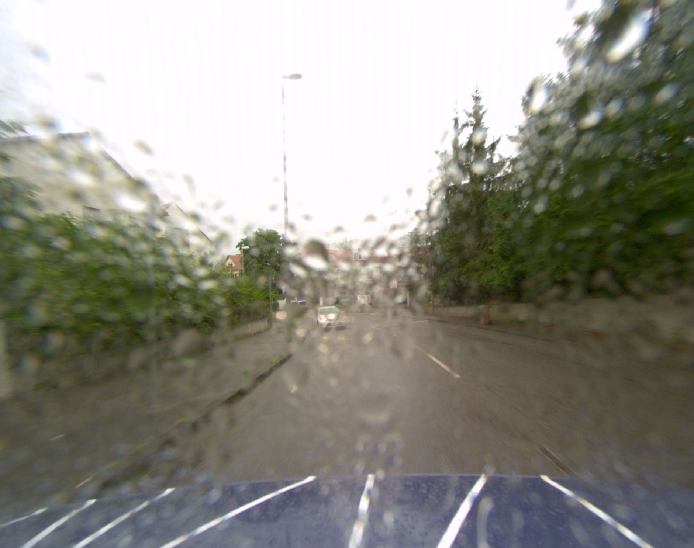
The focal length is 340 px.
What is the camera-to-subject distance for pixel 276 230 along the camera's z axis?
68485 millimetres

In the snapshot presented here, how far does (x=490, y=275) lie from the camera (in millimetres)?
17069

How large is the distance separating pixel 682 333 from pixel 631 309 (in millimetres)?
1721

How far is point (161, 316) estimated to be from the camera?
29.1ft

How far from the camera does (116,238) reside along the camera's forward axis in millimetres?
9084

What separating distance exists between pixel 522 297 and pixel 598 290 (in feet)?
11.0

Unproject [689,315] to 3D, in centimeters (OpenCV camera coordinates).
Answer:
(820, 97, 735)

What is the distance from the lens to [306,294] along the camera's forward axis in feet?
199

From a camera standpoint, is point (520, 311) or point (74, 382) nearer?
point (74, 382)

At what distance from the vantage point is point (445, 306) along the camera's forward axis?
81.1 ft

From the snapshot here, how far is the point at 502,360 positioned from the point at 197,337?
9.43 meters

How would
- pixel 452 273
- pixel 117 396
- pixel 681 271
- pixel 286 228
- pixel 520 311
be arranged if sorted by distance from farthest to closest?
pixel 452 273, pixel 520 311, pixel 286 228, pixel 681 271, pixel 117 396

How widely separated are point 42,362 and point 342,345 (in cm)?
879

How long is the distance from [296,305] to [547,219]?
48.9 m

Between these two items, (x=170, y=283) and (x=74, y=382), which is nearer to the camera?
(x=74, y=382)

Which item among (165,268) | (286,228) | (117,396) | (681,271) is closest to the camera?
(117,396)

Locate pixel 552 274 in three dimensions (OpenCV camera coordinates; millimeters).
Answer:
(7223, 26, 11293)

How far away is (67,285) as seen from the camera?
7.77 m

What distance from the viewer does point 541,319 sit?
44.5 feet

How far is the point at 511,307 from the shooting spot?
16092 millimetres

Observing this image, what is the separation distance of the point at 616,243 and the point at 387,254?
1995 inches

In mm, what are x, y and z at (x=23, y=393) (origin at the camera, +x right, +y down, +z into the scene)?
(-5146, 1934, 5650)
